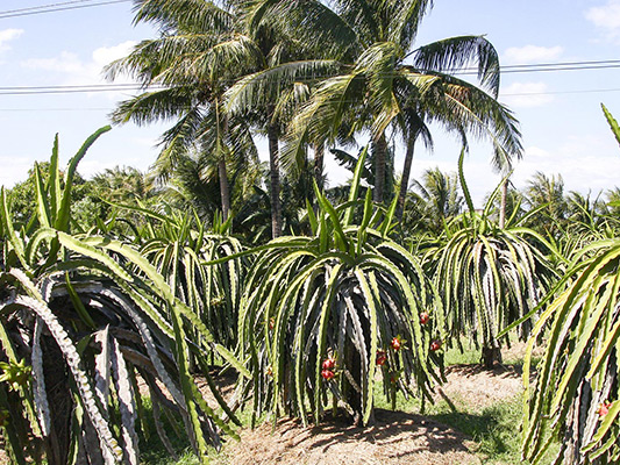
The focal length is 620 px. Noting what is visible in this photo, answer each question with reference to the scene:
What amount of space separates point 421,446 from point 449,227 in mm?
4031

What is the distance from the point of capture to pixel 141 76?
20.4 meters

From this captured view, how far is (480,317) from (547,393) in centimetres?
343

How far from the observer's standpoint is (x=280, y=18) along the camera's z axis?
50.5ft

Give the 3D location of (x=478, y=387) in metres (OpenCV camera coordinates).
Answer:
(1.97, 1.82, 7.11)

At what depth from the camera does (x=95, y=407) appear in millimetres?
2057

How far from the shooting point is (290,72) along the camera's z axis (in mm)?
15573

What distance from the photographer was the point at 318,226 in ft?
15.7

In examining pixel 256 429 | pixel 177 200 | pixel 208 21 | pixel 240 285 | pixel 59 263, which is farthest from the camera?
pixel 177 200

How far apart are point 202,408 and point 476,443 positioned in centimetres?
354

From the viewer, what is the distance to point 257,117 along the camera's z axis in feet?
66.8

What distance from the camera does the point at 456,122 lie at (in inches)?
590

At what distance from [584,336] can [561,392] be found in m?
0.29

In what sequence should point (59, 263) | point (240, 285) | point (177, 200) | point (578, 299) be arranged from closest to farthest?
point (59, 263) < point (578, 299) < point (240, 285) < point (177, 200)

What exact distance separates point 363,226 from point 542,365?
1827 millimetres

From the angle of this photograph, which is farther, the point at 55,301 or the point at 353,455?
the point at 353,455

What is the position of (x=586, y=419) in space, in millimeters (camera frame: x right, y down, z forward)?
(1280, 864, 2782)

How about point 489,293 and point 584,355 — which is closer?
point 584,355

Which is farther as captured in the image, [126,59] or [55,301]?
[126,59]

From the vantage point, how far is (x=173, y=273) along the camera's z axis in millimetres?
6781

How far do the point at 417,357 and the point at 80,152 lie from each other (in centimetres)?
272

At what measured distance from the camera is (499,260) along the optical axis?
668 cm

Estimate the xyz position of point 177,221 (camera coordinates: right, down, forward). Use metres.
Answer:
(-1.63, -0.14, 7.69)
